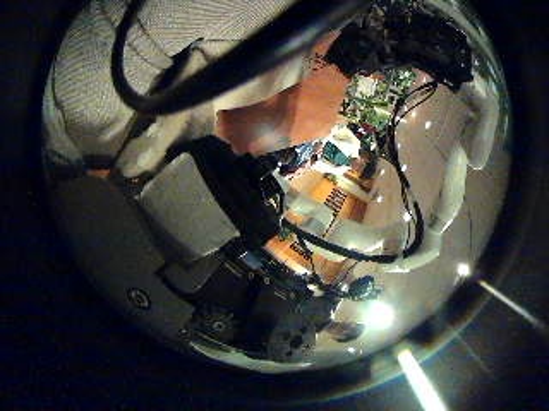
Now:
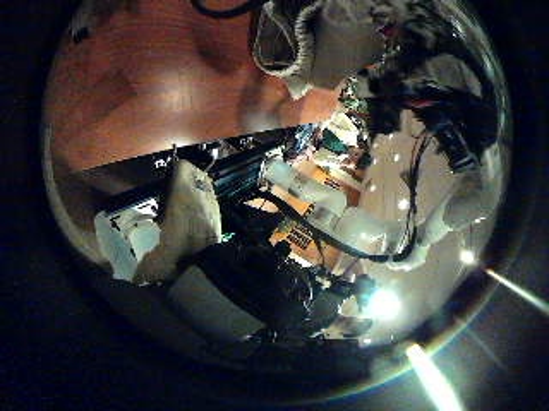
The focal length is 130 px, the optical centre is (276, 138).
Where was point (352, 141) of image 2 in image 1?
[354, 153]
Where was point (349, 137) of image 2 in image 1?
[350, 150]
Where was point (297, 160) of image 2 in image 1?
[297, 173]
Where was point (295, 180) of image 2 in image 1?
[287, 195]
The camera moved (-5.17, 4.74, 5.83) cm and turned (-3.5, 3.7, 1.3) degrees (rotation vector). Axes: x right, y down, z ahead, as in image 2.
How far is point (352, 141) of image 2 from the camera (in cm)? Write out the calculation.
Same point in image 1: (354, 153)
Lens distortion: too large to triangulate
Depth ~ 117.8 cm
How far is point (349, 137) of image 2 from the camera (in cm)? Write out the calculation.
Same point in image 1: (350, 150)
Lens distortion: too large to triangulate
Depth ~ 116.5 cm
